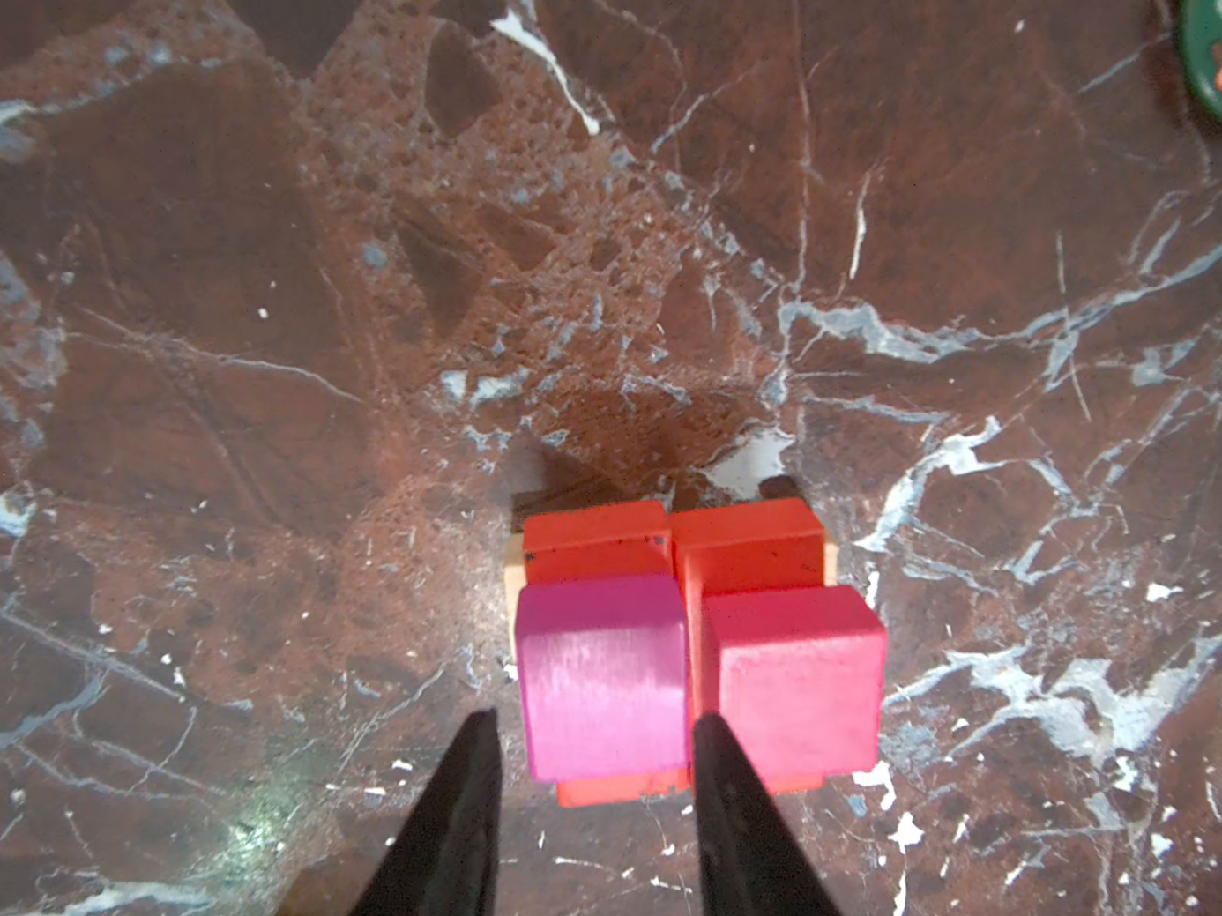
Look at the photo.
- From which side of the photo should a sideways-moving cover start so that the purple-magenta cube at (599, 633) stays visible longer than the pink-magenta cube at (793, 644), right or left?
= right
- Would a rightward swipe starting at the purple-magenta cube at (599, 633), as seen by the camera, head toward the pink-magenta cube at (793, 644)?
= yes
